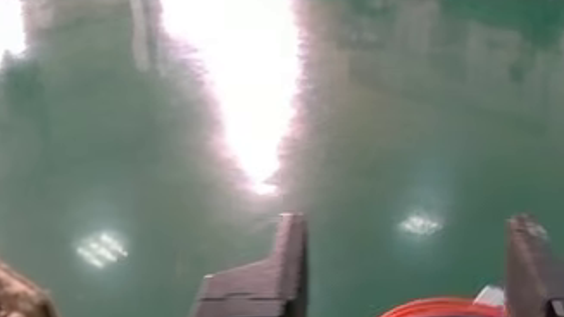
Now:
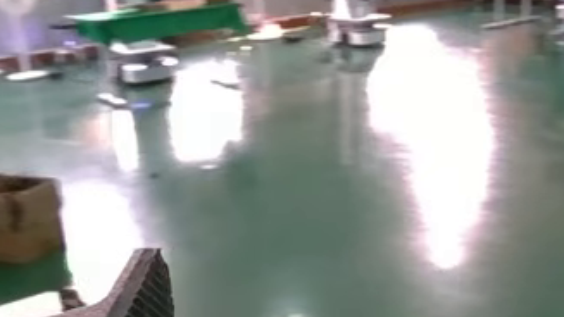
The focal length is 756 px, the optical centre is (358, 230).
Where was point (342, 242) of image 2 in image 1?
[136, 147]
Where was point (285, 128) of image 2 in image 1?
[70, 33]
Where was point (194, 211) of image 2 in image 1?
out of view
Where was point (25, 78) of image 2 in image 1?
out of view
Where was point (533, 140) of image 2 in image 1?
[329, 37]
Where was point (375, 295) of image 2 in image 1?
[173, 198]
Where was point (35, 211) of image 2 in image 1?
out of view
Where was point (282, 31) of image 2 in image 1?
out of view
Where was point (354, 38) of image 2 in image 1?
out of view
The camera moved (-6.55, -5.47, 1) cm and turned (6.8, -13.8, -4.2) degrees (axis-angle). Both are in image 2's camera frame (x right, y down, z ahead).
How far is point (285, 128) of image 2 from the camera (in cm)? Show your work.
Same point in image 1: (70, 33)
Lens distortion: small
Without the rotation = (70, 33) rotated by (-6.8, 13.8, 4.2) degrees = (279, 122)
Parallax in x = 279 - 285 = -6 px, too small to triangulate
Depth by eye: about 507.4 cm
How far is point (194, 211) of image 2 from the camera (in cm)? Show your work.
Same point in image 1: out of view, so can't triangulate
Depth by eye: about 370.8 cm
